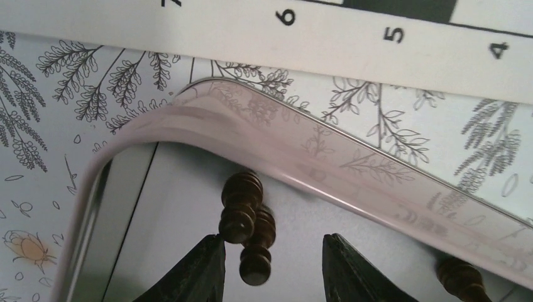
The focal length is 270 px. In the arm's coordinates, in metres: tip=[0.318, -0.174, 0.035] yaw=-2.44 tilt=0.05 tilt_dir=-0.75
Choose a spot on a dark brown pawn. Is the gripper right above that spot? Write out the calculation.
Dark brown pawn: at (256, 258)
Where the gripper would land: (272, 232)
Offset right in the image: about -0.006 m
Offset up in the image: about -0.003 m
Image right, in the arm's axes = (cos(yaw), sin(yaw)) = (cos(-2.44), sin(-2.44)) = (-0.764, -0.645)
Image up, in the arm's axes = (-sin(yaw), cos(yaw)) = (0.645, -0.764)
Move = offset right * image right + offset up * image up = -0.006 * (-0.764, -0.645) + (-0.003) * (0.645, -0.764) = (0.003, 0.006) m
Target = tip + move = (0.318, -0.174) + (0.003, 0.006) = (0.321, -0.168) m
Distance to move = sqrt(0.003^2 + 0.006^2) = 0.007 m
Lined up (within 0.02 m)? 0.007 < 0.02, so yes
